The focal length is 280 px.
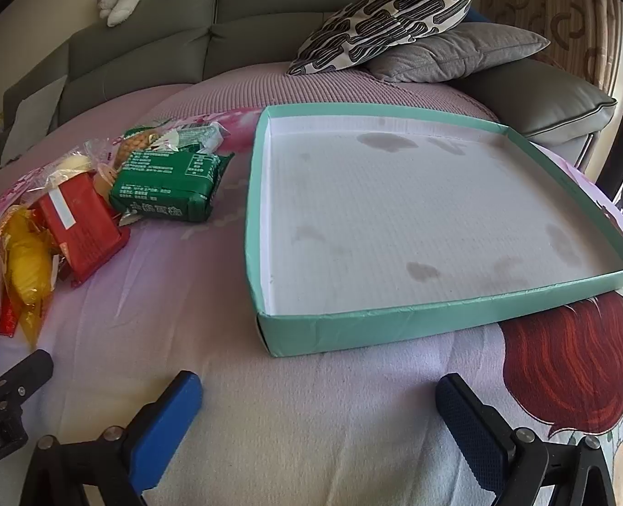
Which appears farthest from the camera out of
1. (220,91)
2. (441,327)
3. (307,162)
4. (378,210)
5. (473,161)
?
(220,91)

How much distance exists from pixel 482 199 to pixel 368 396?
0.572 feet

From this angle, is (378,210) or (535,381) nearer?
(535,381)

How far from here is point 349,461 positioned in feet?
0.258

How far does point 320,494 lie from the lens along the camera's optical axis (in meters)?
0.069

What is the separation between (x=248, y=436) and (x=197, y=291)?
76mm

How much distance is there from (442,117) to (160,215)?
0.287m

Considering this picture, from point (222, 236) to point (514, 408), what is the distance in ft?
0.583

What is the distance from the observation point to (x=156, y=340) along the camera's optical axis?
11.3 cm

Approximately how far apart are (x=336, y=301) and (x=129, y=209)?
0.485 feet

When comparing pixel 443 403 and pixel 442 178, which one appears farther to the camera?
pixel 442 178

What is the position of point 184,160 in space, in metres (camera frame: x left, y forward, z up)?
(0.084, 0.167, 0.064)

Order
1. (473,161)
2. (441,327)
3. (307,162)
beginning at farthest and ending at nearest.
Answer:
(473,161)
(307,162)
(441,327)

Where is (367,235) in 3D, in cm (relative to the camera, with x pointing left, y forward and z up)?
(-3.1, 15.5, 1.0)

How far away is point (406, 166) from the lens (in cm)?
21.5

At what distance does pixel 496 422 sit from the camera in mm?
60

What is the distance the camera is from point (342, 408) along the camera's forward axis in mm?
93

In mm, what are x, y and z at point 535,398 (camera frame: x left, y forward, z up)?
(-105, 86, -63)

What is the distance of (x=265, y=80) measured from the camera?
445mm

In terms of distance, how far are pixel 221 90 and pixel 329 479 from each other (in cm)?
54.7

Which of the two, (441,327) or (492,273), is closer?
(441,327)

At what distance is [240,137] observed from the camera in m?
0.267

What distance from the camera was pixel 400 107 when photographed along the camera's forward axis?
10.05 inches
